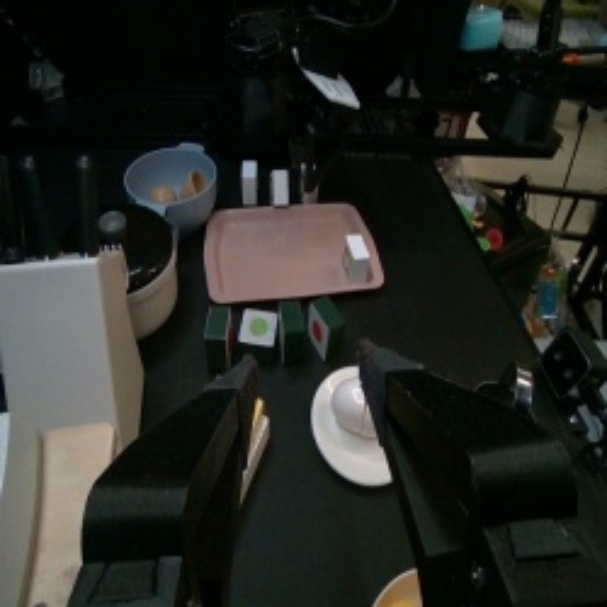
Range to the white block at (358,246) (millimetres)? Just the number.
520
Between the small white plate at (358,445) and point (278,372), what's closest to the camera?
small white plate at (358,445)
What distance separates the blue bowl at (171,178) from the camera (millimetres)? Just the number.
597
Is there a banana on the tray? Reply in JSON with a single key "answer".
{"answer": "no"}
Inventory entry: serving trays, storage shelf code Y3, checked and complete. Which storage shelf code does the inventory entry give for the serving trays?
The serving trays have the storage shelf code Y3.
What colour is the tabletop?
Black
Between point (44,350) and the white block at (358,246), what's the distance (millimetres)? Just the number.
368
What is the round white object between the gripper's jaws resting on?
A white plate
